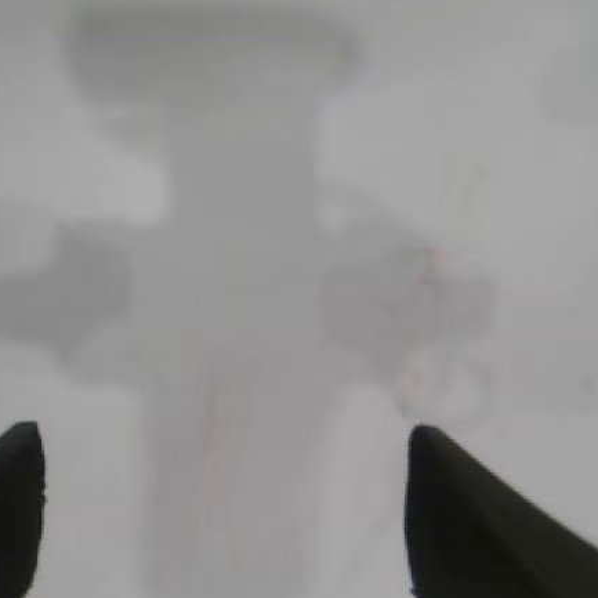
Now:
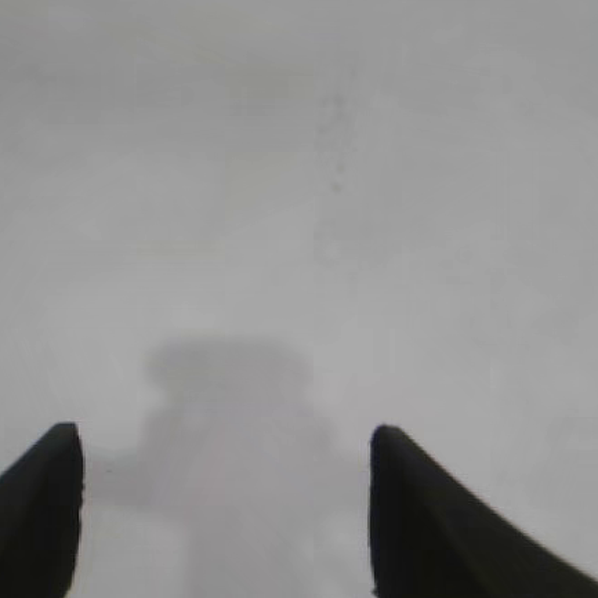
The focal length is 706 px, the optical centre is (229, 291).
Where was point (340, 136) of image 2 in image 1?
[393, 353]
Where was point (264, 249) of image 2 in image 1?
[261, 521]
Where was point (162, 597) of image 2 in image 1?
out of view
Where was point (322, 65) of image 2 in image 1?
[374, 236]
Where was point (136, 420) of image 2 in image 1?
out of view
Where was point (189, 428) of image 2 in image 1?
out of view
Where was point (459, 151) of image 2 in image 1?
[582, 382]
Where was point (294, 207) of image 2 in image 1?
[311, 462]
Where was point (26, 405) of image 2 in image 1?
out of view
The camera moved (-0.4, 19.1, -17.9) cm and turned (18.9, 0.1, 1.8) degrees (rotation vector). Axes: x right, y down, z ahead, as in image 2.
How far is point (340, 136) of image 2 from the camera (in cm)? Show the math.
Same point in image 1: (393, 353)
Lens distortion: small
Without the rotation = (393, 353) rotated by (-18.9, -0.1, -1.8) degrees = (412, 598)
Disparity in y = 598 − 136 = 462 px
Pixels from centre = 598 − 291 = 307 px
Depth = (focal length × move down − pixels from centre × move ahead) ÷ disparity = (706 × 19.1 − 307 × (-17.9)) ÷ 462 = (13484.6 − (-5495.3)) ÷ 462 = 18979.9 ÷ 462 = 41.1 cm
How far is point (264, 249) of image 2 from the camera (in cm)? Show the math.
Same point in image 1: (261, 521)
Lens distortion: small
Without the rotation = (261, 521) rotated by (-18.9, -0.1, -1.8) degrees = (278, 820)
Disparity in y = 820 − 249 = 571 px
Pixels from centre = 820 − 291 = 529 px
Depth = (focal length × move down − pixels from centre × move ahead) ÷ disparity = (706 × 19.1 − 529 × (-17.9)) ÷ 571 = (13484.6 − (-9469.1)) ÷ 571 = 22953.7 ÷ 571 = 40.2 cm
